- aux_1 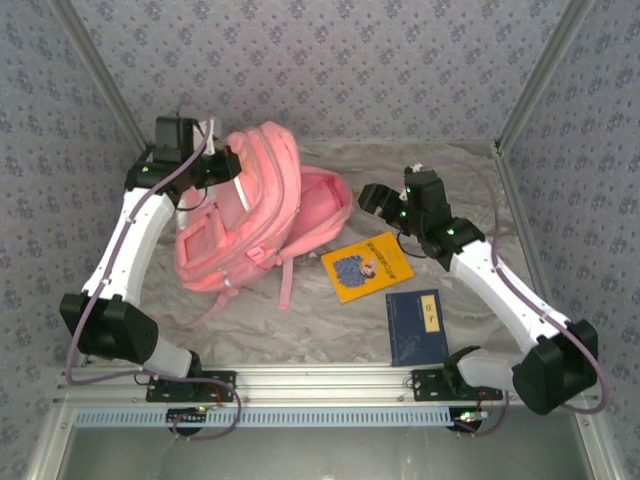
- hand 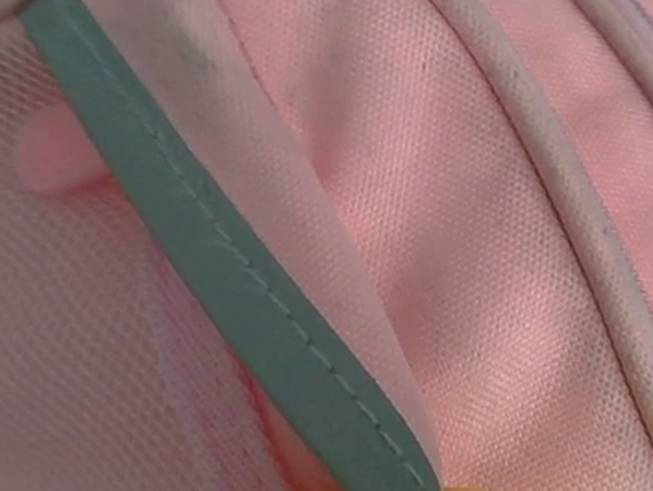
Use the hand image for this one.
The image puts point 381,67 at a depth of 101 mm.
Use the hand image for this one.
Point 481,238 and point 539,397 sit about 23 mm from each other.
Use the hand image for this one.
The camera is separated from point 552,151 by 97 mm.
